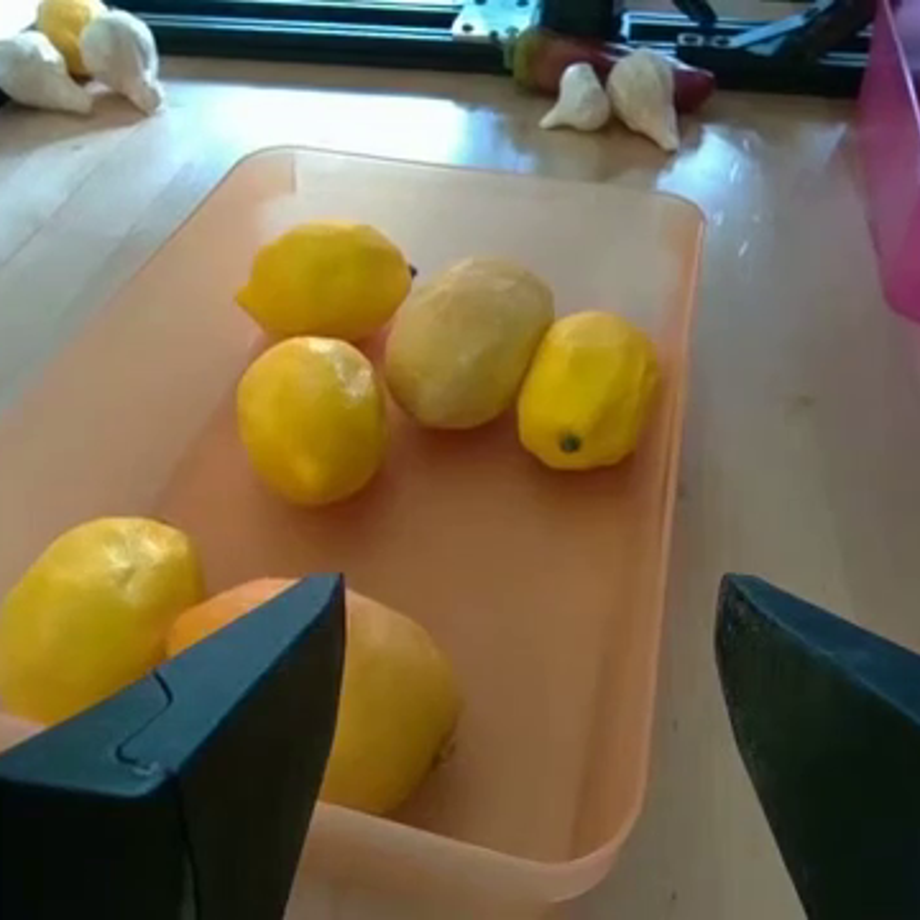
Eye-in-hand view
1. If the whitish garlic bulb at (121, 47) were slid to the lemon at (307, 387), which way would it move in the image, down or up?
Down
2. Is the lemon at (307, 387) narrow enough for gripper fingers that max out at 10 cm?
Yes
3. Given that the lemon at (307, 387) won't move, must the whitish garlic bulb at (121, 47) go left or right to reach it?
Right
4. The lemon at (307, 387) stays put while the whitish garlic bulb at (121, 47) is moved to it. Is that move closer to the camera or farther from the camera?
Closer
